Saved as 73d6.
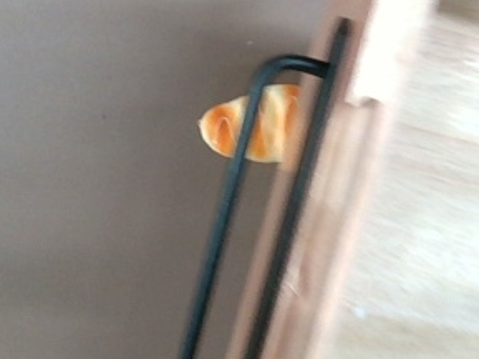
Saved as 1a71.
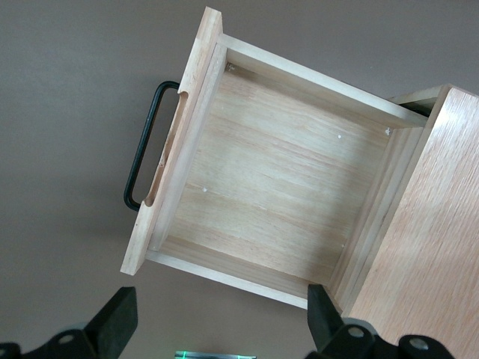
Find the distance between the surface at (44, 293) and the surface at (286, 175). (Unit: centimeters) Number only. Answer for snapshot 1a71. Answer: 61.9
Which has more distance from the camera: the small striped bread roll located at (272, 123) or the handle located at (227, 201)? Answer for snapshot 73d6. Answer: small striped bread roll
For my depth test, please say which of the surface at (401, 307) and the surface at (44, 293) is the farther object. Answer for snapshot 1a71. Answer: surface at (44, 293)
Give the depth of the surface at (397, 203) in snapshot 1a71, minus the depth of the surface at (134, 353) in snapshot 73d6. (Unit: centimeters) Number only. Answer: -25.4
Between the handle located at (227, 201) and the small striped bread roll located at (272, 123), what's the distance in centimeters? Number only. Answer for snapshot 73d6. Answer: 21.2
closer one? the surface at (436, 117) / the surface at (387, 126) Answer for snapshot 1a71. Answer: surface at (436, 117)
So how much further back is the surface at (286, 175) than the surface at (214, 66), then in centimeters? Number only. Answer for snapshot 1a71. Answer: 9.2
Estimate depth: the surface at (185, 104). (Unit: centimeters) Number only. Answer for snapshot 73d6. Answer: 53.9
